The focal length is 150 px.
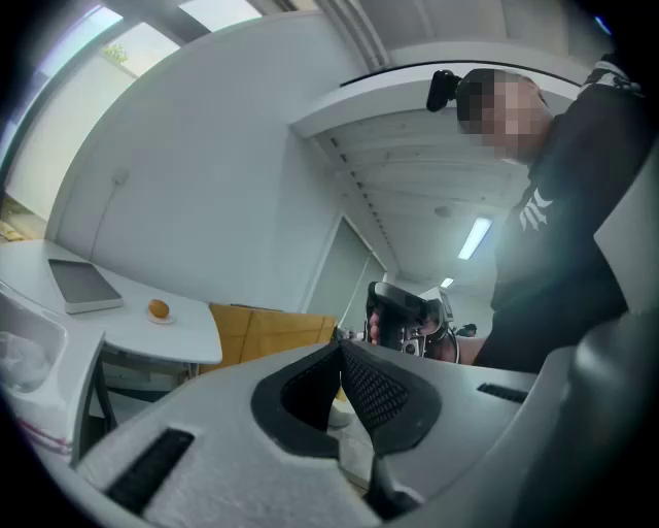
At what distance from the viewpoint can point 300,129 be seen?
3.850ft

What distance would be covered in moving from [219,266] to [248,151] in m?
0.94

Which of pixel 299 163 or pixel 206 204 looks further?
pixel 299 163

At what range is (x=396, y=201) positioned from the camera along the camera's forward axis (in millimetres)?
2053

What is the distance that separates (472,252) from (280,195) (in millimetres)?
2473

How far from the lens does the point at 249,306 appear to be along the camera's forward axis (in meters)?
1.31

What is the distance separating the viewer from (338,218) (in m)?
2.03

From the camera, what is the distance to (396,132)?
3.713 feet

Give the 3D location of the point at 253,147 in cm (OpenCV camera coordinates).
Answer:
(-63.5, -92.3, 100.4)

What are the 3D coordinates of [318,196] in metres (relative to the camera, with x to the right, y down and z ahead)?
(-0.160, -0.756, 1.691)

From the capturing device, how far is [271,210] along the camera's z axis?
1.29 metres

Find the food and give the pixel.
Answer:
(157, 306)

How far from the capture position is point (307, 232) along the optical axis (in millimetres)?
1687

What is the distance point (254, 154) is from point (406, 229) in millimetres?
2483

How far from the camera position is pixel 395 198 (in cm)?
200.8

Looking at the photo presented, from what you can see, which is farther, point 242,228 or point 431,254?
point 431,254

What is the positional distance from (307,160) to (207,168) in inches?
38.15

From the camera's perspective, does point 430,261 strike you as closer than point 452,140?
No
